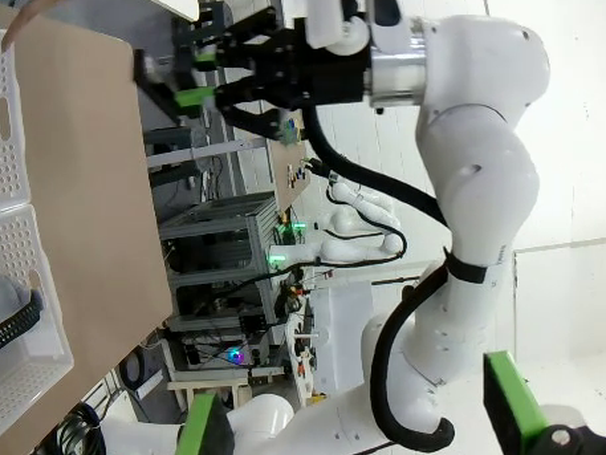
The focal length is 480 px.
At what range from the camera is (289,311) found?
257.3 cm

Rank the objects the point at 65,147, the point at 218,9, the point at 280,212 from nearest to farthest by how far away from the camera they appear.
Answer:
the point at 65,147 → the point at 280,212 → the point at 218,9

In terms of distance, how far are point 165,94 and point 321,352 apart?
2305 millimetres

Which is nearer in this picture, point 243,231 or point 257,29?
point 257,29

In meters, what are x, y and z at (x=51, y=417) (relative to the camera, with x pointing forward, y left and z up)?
(0.578, 0.359, -0.260)

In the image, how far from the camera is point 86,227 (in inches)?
29.64

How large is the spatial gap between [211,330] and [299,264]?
0.666m

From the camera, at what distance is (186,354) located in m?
2.894

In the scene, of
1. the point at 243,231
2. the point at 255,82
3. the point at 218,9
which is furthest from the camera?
the point at 218,9

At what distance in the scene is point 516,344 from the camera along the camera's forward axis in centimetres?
385.2

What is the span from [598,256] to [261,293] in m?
2.878

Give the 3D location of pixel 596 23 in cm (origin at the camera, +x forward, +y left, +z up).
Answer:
(313.0, -231.7, 168.2)

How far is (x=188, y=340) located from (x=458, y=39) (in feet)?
8.937

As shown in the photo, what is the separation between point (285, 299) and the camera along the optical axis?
256.3cm

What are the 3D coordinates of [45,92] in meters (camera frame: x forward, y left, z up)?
(0.655, 0.401, 0.210)

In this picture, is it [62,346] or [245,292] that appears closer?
[62,346]

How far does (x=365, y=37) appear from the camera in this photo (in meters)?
0.387

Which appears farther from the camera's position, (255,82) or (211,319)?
(211,319)

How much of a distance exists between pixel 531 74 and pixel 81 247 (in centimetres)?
68.6

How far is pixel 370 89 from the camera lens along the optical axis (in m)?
0.431

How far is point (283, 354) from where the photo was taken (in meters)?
2.714

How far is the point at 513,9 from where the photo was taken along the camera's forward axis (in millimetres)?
3287

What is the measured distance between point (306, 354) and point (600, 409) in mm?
2305
